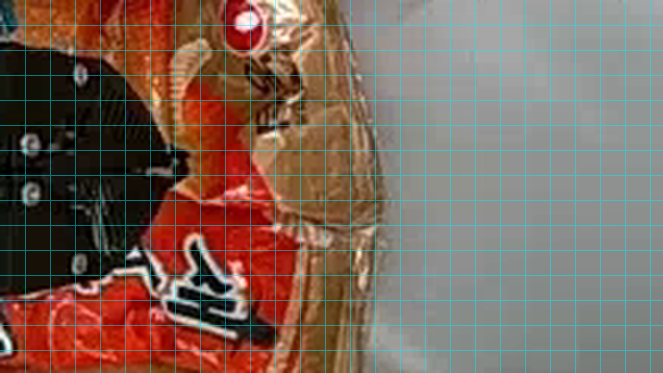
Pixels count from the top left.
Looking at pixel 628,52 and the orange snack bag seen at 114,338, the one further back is the orange snack bag seen at 114,338.
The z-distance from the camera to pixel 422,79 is 200 mm.
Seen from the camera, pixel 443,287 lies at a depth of 216 mm.
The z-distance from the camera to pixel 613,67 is 169 mm.
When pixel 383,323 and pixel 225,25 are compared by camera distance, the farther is pixel 383,323.
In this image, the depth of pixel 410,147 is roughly 209 mm.
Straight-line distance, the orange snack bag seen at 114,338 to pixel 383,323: 90 mm.
